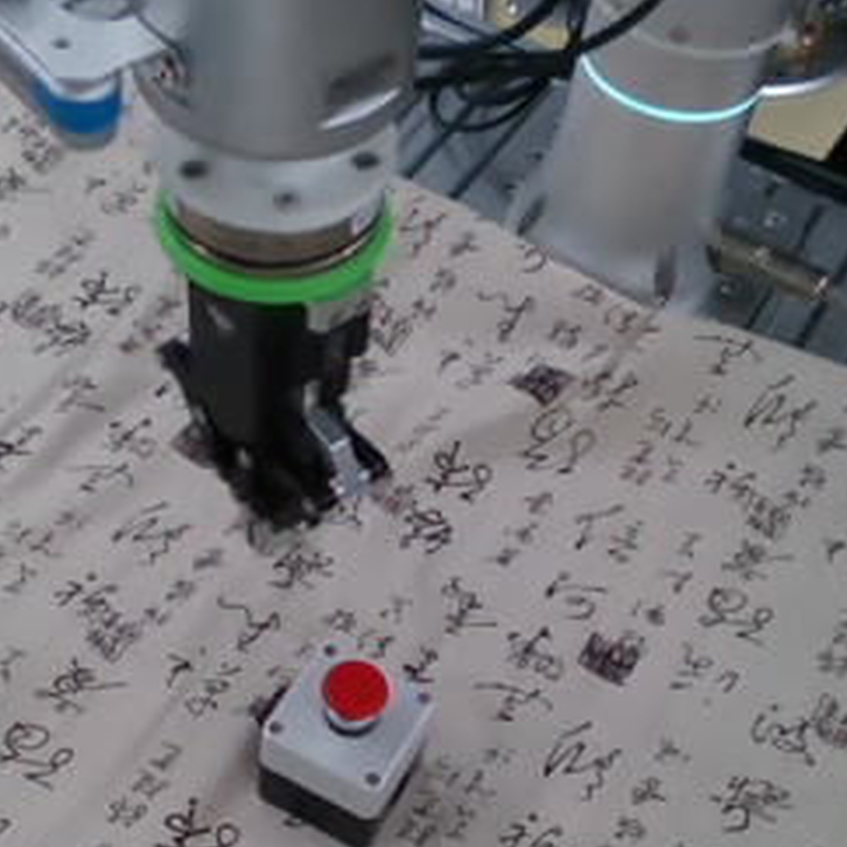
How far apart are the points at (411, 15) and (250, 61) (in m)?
0.057
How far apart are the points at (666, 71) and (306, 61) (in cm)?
56.1
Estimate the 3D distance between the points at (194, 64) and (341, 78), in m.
0.047
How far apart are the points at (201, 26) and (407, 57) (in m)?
0.073
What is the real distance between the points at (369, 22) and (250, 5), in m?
0.037
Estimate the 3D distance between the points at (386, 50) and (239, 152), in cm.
5.8
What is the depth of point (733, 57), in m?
0.988
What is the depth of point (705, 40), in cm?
97.4
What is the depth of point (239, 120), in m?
0.513
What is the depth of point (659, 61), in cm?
99.1
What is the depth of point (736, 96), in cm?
101.8
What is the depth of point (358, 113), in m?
0.520
